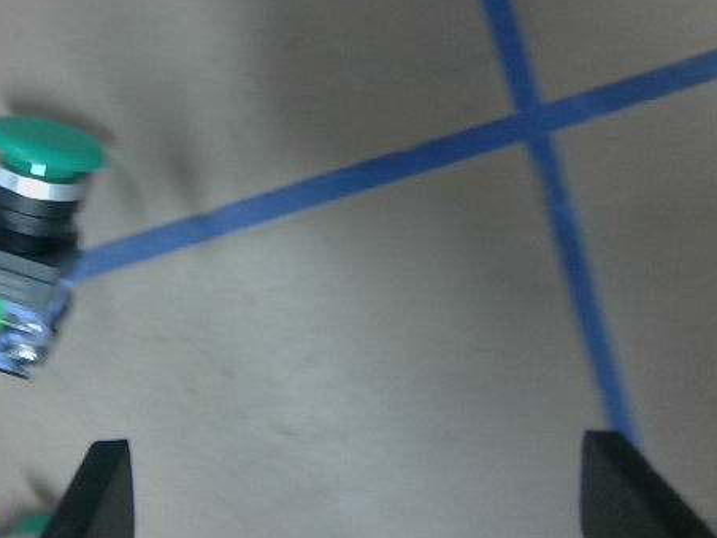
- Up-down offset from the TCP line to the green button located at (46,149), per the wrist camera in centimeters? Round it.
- Up by 6 cm
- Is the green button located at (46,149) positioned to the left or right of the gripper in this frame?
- Left
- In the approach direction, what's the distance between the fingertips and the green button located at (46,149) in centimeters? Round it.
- 7 cm
